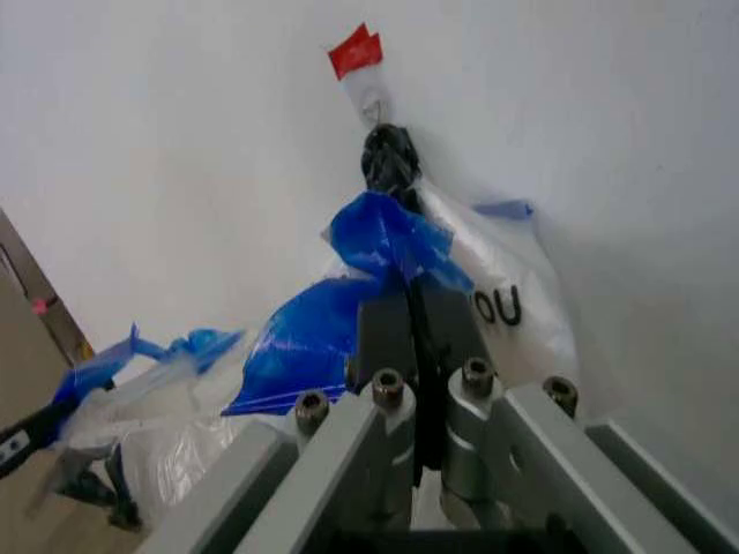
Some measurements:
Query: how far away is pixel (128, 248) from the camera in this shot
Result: 65.7 centimetres
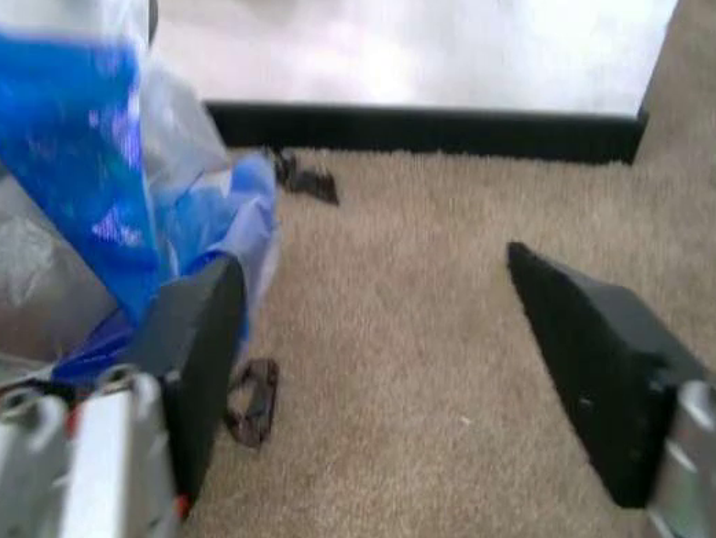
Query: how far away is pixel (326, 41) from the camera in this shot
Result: 52.1 centimetres
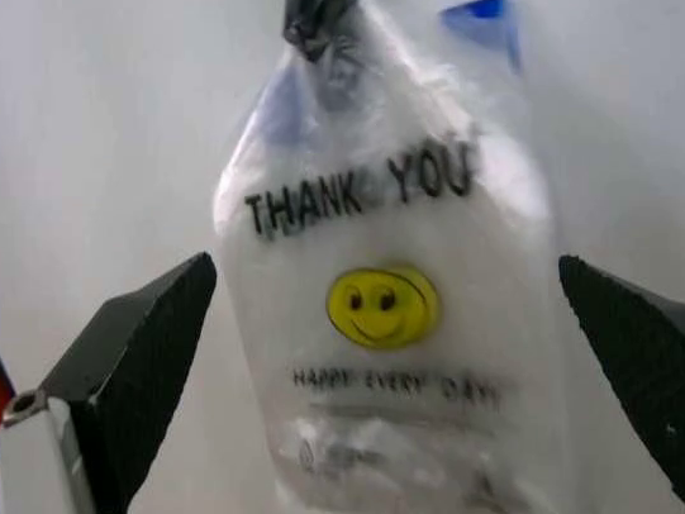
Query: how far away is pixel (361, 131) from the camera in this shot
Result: 34.3 centimetres
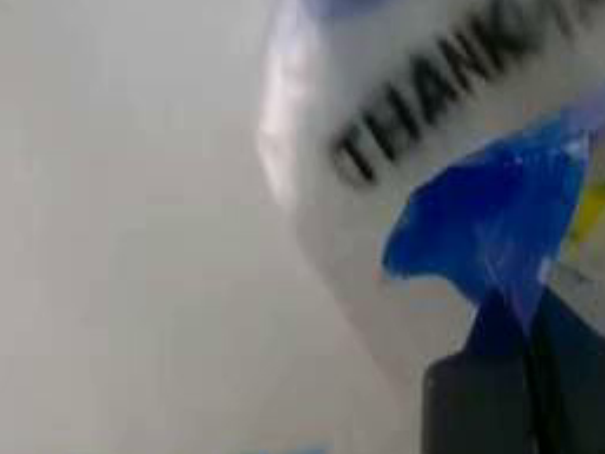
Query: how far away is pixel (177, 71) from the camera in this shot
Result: 52.7 centimetres
